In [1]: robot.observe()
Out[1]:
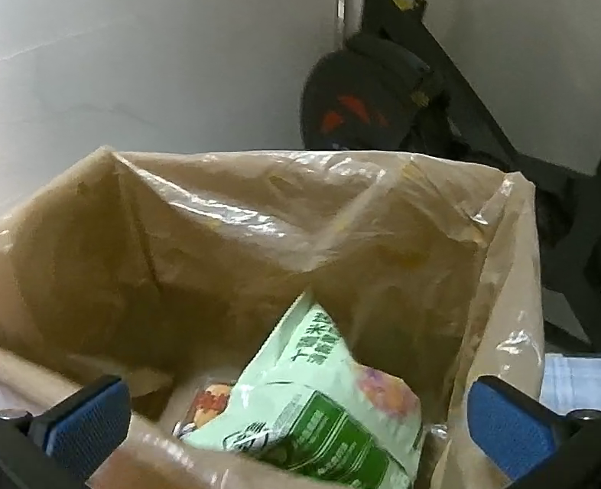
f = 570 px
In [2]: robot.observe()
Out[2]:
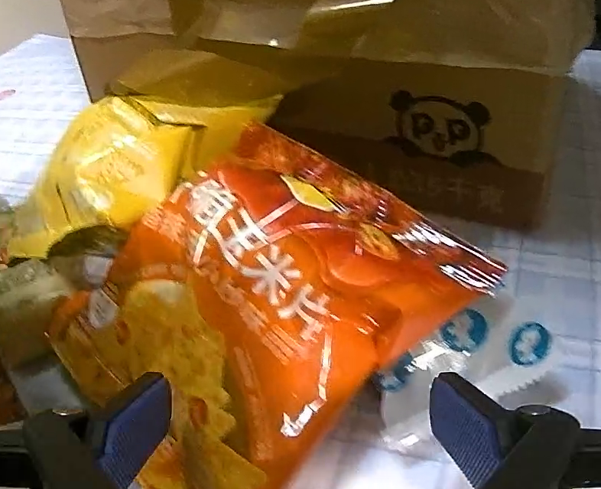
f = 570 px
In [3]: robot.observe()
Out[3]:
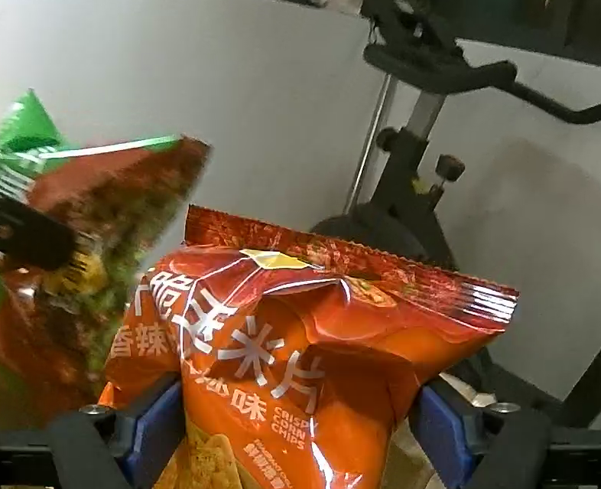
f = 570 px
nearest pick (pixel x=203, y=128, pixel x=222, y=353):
pixel x=222, y=353
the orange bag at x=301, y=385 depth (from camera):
122 mm
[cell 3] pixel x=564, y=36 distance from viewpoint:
1216 mm
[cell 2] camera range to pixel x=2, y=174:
375 mm
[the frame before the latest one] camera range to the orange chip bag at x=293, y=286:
191 mm
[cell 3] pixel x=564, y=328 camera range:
1110 mm
